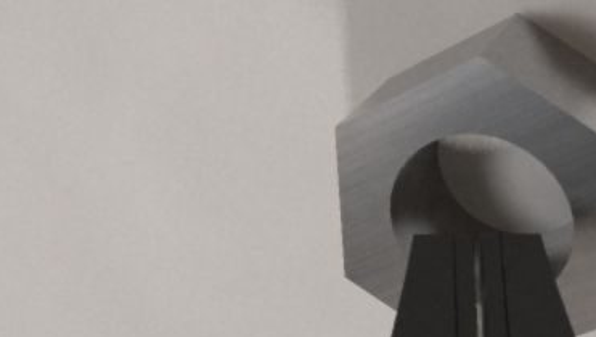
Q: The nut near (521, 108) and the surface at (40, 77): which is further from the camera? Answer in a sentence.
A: Of the nut near (521, 108) and the surface at (40, 77), the camera is farther from the surface at (40, 77).
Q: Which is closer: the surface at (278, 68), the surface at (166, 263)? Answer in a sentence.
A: Out of the surface at (278, 68) and the surface at (166, 263), closest to the camera is the surface at (278, 68).
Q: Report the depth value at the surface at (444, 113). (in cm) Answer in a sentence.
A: The estimated depth of the surface at (444, 113) from the camera is 11.6 cm.
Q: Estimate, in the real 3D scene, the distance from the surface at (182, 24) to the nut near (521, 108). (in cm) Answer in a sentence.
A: Measured in 3D, the distance from the surface at (182, 24) to the nut near (521, 108) is 6.2 cm.
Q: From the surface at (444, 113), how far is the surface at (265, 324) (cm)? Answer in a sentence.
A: The Euclidean distance from the surface at (444, 113) to the surface at (265, 324) measures 6.8 cm.
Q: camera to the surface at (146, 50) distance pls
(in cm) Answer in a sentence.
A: The depth of the surface at (146, 50) is 15.7 cm.
